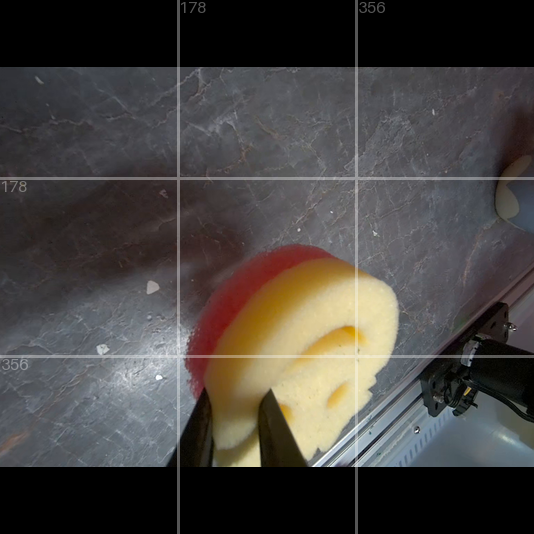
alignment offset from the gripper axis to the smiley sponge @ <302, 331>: Right 2.4 cm, up 3.1 cm.
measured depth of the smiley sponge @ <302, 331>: 8.1 cm.
